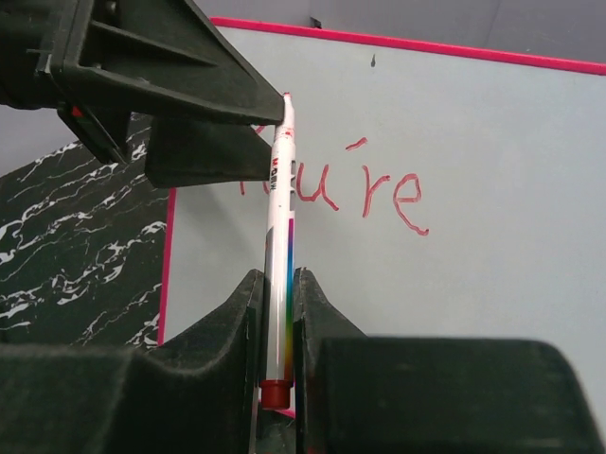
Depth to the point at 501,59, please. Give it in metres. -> 0.244 metres
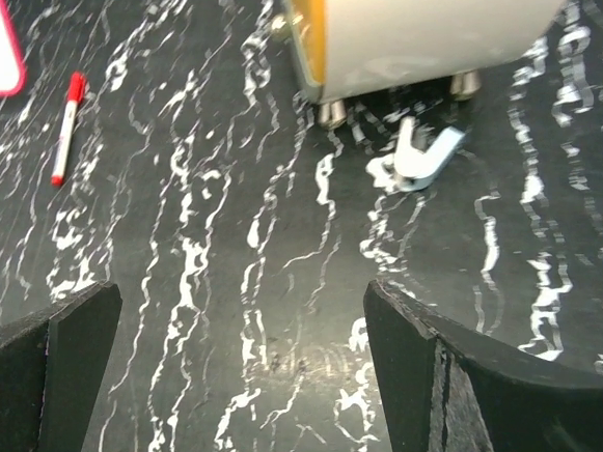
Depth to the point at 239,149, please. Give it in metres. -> 0.438 metres
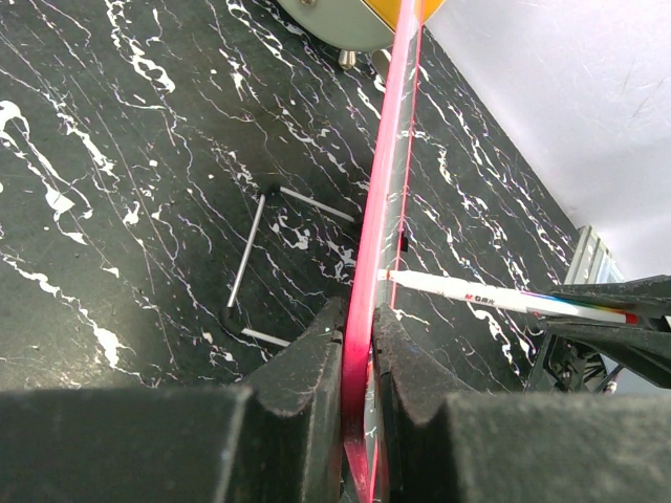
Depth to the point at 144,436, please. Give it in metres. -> 0.033 metres
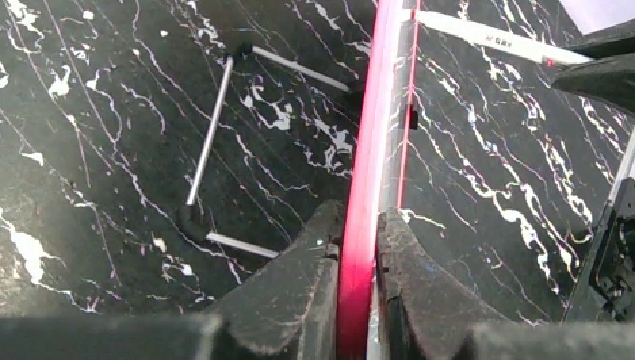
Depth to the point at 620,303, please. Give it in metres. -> 0.602 metres
